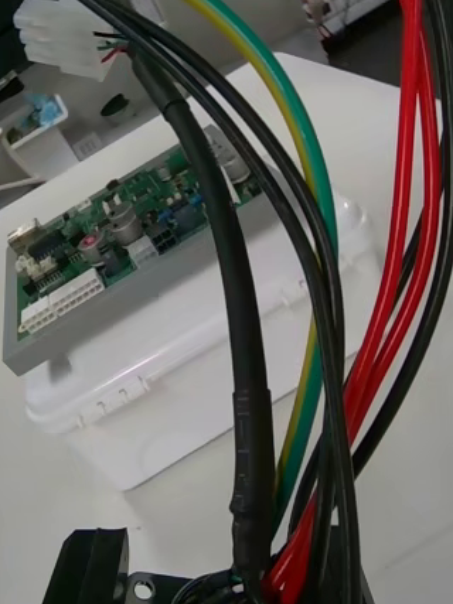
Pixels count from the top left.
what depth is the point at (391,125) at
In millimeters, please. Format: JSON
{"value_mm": 654}
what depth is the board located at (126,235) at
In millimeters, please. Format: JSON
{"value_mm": 351}
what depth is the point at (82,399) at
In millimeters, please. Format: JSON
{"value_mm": 340}
